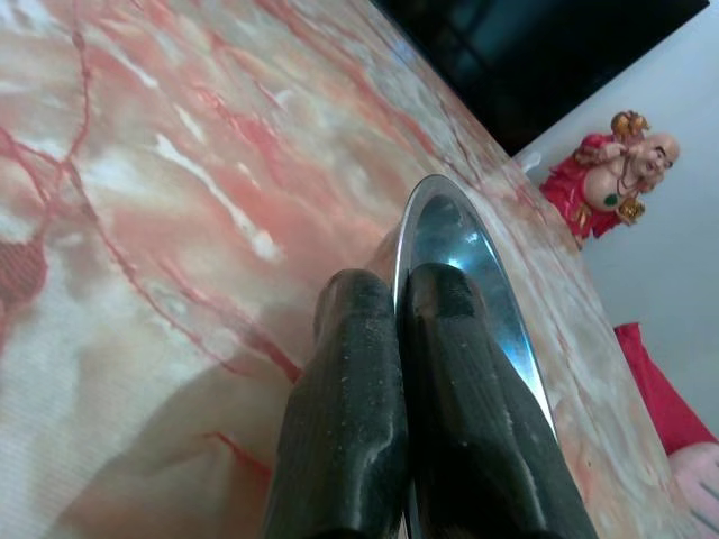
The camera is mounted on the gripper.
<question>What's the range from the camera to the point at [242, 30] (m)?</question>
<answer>0.306 m</answer>
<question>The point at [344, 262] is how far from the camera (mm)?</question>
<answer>232 mm</answer>
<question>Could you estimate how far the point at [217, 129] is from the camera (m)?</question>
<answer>0.221 m</answer>
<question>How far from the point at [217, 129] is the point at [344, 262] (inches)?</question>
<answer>3.5 in</answer>
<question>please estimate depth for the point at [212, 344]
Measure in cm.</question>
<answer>15.0 cm</answer>
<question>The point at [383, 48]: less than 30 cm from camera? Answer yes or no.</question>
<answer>No</answer>
